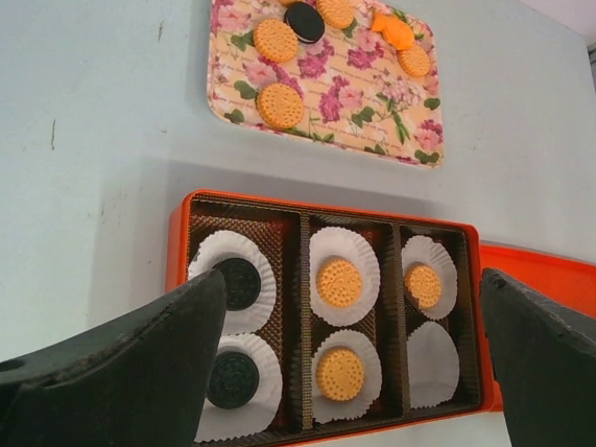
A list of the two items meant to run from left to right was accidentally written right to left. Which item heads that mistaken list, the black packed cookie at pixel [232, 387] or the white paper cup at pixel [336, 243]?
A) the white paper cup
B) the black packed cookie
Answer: A) the white paper cup
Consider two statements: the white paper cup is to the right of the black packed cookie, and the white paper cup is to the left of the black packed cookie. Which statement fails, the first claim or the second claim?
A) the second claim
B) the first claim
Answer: A) the second claim
